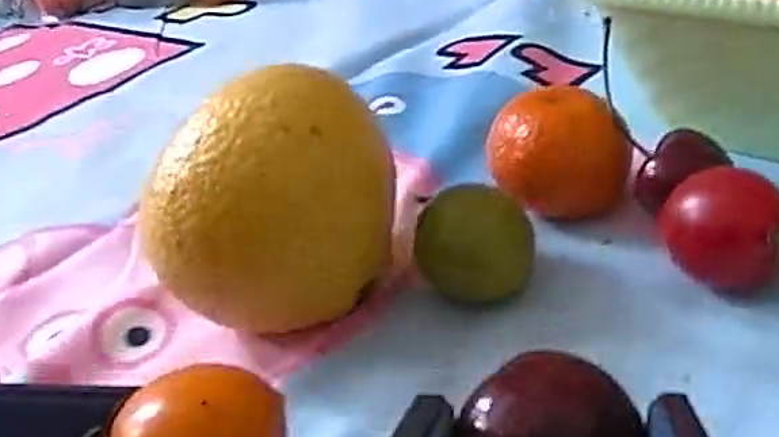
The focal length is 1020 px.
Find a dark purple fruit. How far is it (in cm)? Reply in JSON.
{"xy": [550, 433], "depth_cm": 13.2}
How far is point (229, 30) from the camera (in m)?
0.479
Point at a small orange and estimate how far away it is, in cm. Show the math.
Pixel: (557, 146)
Edges: (487, 154), (630, 154)
Size in the image = 630 - 487 = 143 px
Real size ≈ 3.8 cm
Distance = focal length * real size / size in the image = 1020 * 3.8 / 143 = 27.1 cm
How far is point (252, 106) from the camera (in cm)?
22.4
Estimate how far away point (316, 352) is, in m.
0.234
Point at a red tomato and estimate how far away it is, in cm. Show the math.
Pixel: (730, 225)
Edges: (715, 290), (766, 179)
Size in the image = sqrt((766 - 715)^2 + (290 - 179)^2) = 122 px
Real size ≈ 2.7 cm
Distance = focal length * real size / size in the image = 1020 * 2.7 / 122 = 22.6 cm
